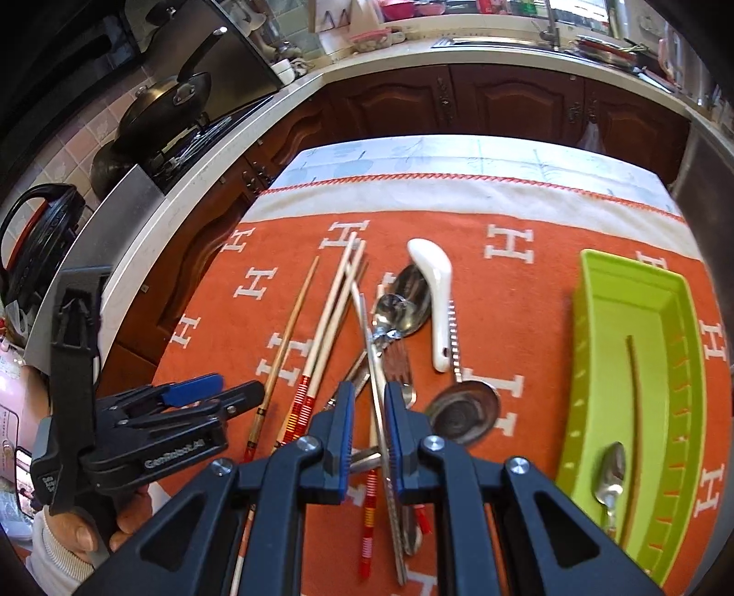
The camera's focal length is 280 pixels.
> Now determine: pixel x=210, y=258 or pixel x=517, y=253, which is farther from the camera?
I think pixel x=210, y=258.
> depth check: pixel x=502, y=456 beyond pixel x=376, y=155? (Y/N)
N
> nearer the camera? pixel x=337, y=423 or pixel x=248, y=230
The nearer one is pixel x=337, y=423.
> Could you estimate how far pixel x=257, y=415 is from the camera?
Close to 21.5 cm.
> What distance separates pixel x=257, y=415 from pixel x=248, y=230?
roughly 26.9 cm
